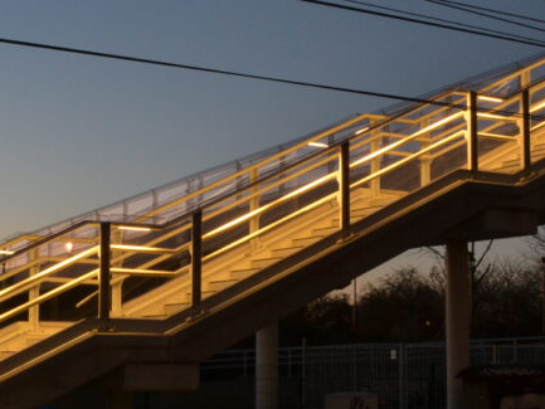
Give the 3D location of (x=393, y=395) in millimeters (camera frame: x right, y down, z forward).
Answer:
(2748, 4364, 28855)

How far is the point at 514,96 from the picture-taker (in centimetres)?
1961

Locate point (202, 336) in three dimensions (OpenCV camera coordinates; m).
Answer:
(-0.90, 1.70, 16.13)

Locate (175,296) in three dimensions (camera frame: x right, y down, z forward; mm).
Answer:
(-1383, 1311, 17924)

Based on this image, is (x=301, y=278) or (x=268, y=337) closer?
(x=301, y=278)

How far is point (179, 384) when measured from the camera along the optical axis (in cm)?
1596

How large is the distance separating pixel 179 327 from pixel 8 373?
241 cm

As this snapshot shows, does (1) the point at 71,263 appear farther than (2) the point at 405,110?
No

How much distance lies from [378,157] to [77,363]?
642cm

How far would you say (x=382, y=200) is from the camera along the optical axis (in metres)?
19.5

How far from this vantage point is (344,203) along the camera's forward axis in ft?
57.6

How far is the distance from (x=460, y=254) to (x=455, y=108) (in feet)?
7.67

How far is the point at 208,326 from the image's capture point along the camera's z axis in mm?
16149

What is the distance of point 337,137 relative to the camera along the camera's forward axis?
850 inches

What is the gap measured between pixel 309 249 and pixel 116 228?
261 centimetres

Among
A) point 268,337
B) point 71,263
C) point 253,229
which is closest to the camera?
point 71,263

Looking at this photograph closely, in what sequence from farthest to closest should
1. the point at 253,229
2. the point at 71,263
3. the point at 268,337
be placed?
the point at 268,337 > the point at 253,229 > the point at 71,263

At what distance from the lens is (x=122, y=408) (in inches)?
657

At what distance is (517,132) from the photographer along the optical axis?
73.0 feet

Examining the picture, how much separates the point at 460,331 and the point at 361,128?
148 inches

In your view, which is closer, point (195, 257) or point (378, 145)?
point (195, 257)

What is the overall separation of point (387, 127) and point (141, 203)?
5.72m

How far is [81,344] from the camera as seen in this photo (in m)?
15.0
